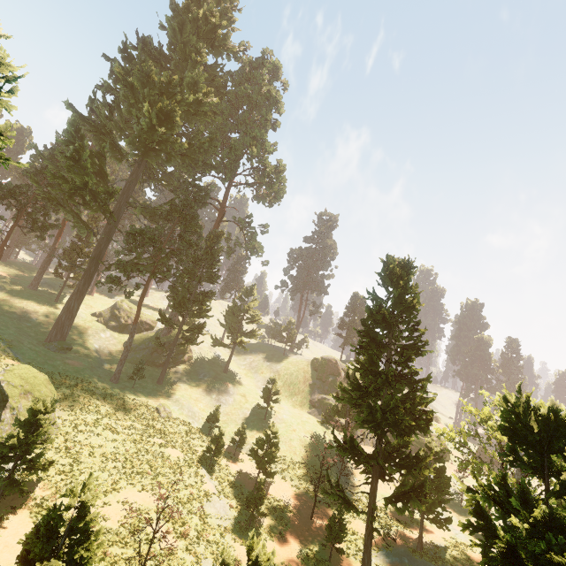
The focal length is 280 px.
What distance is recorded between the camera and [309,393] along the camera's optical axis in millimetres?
52000

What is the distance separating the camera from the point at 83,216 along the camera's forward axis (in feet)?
260

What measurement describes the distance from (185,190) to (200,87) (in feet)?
49.8

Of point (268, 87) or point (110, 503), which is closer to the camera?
point (110, 503)

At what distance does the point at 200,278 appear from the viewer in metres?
41.5

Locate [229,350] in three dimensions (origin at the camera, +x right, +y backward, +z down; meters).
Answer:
(-11.95, -63.19, 15.11)

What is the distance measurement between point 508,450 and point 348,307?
179ft

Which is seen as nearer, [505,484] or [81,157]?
[505,484]

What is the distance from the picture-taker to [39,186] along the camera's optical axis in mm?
37531

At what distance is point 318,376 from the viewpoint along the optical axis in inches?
2116

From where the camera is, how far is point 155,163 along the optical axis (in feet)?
137

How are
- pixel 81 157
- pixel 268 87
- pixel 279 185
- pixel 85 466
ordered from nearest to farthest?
pixel 85 466 → pixel 81 157 → pixel 279 185 → pixel 268 87

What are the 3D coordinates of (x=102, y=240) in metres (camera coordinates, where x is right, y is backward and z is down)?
(-24.92, -39.00, -5.79)

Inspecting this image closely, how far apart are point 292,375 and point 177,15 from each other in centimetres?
6366

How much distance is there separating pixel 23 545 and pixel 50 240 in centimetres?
8508

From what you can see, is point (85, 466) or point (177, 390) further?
point (177, 390)

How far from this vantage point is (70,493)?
33.2 ft

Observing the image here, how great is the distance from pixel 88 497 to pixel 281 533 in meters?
19.3

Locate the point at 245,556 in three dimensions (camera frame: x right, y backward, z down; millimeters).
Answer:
(-2638, -19859, 19208)

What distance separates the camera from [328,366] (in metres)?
53.6

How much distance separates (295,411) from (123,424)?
90.2ft

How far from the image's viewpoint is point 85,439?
77.4 feet

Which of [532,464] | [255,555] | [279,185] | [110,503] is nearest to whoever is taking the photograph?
[255,555]
